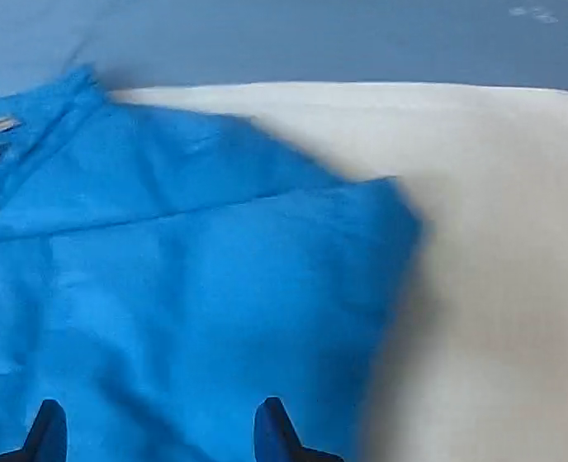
what is distance of the spot at pixel (87, 182) to the camera
Measure in cm.
Answer: 23.4
I need to know which of the spot at pixel (184, 127) and the spot at pixel (245, 49) is farther from the camera.
Answer: spot at pixel (245, 49)
From where this photo was taken, how far away is the spot at pixel (177, 180)? Measure in cm.
Answer: 22.8
Is the spot at pixel (502, 383) farther from the camera than the spot at pixel (356, 88), or is it the other way around?
Answer: spot at pixel (356, 88)
From where this photo was taken, how far away is the spot at pixel (542, 403)? Measure in cm.
Answer: 17.3
The spot at pixel (356, 88) and the spot at pixel (245, 49): distance? Measure in cm.
Answer: 8.6
